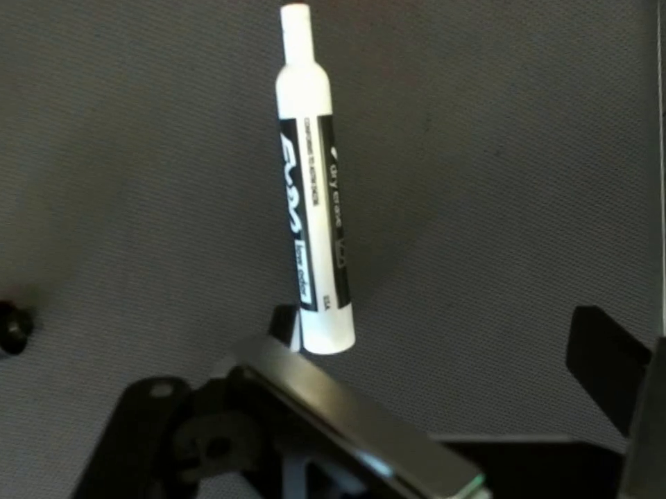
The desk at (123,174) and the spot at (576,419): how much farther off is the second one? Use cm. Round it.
about 5 cm

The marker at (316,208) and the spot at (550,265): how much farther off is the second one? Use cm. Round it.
about 4 cm

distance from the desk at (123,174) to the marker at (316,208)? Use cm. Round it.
about 6 cm

